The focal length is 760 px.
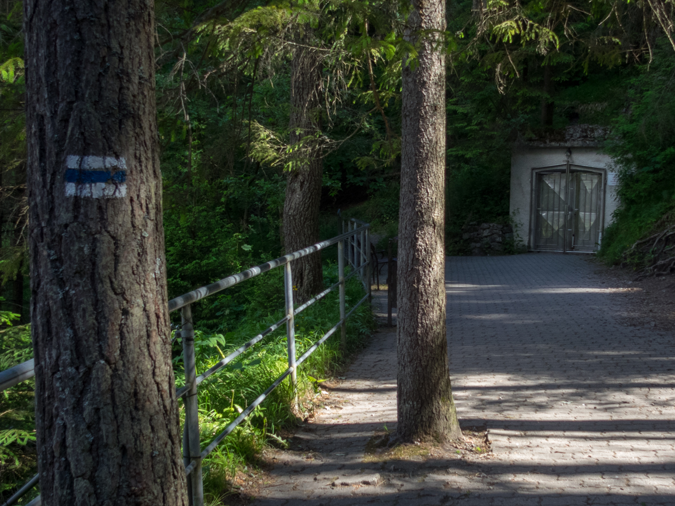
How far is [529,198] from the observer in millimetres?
22329

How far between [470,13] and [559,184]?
1577 centimetres

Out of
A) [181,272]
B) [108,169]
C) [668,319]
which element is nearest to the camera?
[108,169]

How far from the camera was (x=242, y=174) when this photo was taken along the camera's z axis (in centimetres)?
1509

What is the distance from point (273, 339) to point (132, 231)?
19.4 feet

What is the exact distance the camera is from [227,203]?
689 inches

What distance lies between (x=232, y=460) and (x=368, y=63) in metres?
3.20

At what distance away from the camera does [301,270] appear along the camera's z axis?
36.2 ft

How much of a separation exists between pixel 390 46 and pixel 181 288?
1021 cm

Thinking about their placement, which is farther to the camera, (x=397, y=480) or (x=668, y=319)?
(x=668, y=319)

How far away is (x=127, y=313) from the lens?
2.13m

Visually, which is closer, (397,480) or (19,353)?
(397,480)

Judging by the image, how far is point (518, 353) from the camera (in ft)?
27.8

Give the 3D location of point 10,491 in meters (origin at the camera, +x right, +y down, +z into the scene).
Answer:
(-2.47, 1.81, 5.86)

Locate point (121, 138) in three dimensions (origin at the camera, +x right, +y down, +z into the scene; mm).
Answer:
(-583, -309, 2115)

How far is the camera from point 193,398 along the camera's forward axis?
159 inches

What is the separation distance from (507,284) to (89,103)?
1353cm

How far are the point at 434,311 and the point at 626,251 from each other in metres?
13.0

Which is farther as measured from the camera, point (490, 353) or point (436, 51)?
point (490, 353)

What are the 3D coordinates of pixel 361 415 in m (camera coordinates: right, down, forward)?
(0.20, 1.36, 6.26)

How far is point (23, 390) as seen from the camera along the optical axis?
5819mm

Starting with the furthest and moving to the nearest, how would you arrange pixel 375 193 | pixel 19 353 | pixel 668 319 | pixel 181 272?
1. pixel 375 193
2. pixel 181 272
3. pixel 668 319
4. pixel 19 353

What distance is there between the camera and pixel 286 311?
5903mm
